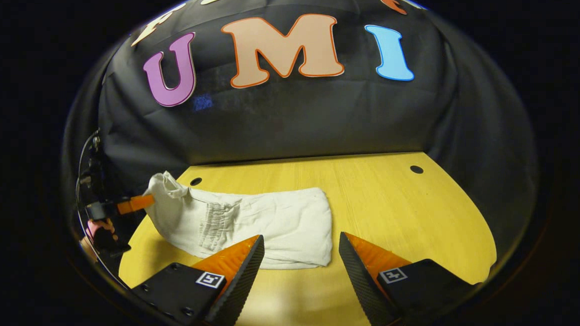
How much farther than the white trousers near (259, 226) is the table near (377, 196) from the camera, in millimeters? 65 mm
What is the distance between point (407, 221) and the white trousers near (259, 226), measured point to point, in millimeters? 365 mm
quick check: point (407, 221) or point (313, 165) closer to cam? point (407, 221)
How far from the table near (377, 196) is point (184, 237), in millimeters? 539 mm
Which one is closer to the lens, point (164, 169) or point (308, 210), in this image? point (308, 210)
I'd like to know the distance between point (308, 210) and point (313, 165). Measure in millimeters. 261 mm
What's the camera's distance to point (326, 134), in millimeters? 555 mm
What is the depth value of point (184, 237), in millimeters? 301 mm
